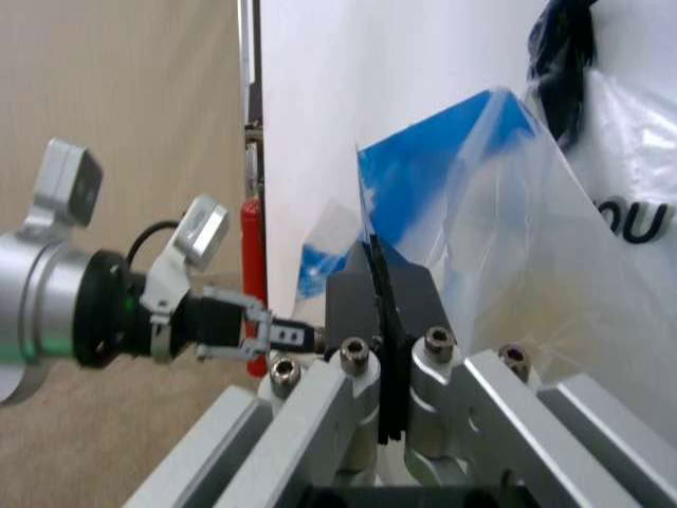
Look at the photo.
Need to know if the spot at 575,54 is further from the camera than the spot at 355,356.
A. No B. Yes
B.
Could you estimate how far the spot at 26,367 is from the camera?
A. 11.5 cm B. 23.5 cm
B.
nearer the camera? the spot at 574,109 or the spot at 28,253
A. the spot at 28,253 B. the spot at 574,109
A.
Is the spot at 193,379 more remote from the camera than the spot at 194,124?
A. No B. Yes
A.
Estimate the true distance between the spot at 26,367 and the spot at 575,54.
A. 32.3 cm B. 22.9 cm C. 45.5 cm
C.
